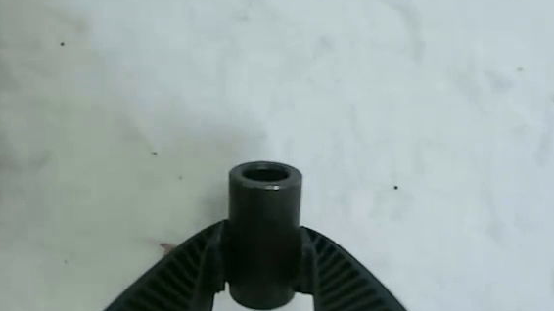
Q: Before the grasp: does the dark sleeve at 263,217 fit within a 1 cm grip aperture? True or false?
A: false
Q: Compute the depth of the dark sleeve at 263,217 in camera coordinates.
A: 11.0 cm
